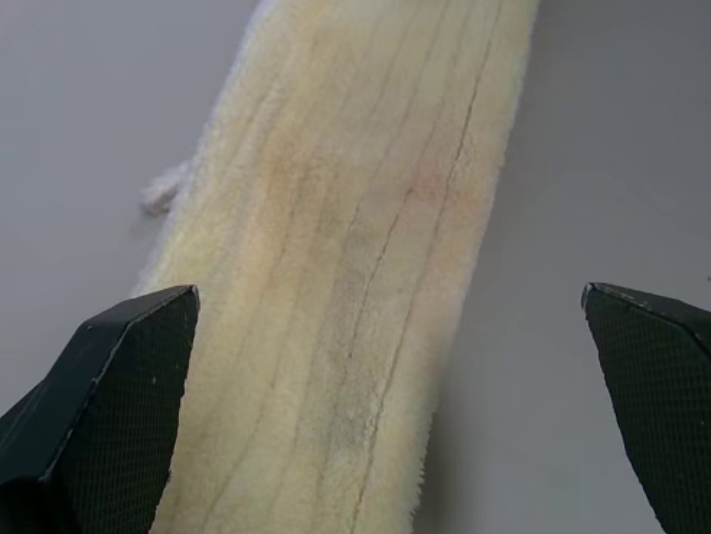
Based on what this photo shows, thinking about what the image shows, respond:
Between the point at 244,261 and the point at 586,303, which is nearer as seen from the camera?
the point at 586,303

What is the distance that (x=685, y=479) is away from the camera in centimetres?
7.6

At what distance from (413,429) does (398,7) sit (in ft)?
0.504

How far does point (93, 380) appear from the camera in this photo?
0.065 m

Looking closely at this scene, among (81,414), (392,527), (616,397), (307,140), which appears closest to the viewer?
(81,414)

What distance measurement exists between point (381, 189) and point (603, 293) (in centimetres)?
8.4

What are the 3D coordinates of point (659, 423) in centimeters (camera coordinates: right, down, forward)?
(4.3, 2.2, 8.2)

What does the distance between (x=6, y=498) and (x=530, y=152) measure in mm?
167

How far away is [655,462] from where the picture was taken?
83 mm

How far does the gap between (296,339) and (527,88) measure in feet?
0.401

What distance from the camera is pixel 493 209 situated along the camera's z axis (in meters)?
0.171

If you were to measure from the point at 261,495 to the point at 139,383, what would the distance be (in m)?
0.062

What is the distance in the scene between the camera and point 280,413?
0.136m

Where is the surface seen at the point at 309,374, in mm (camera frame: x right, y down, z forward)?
(-11, 27, 141)

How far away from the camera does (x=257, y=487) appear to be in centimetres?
12.7

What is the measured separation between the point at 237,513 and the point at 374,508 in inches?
1.19

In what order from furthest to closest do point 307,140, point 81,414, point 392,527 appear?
1. point 307,140
2. point 392,527
3. point 81,414

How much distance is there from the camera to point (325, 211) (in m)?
0.165

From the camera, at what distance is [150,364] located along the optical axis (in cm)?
8.0

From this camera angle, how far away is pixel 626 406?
9.2 cm

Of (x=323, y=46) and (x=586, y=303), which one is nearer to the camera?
(x=586, y=303)

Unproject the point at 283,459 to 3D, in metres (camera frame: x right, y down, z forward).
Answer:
(-0.017, 0.044, 0.131)
